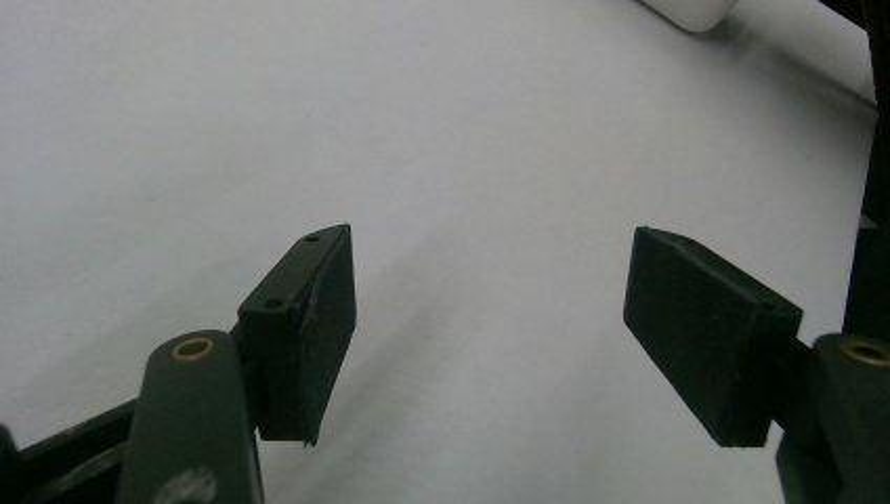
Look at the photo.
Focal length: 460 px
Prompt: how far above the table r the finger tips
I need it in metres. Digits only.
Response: 0.05

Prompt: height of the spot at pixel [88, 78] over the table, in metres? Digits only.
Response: 0.00

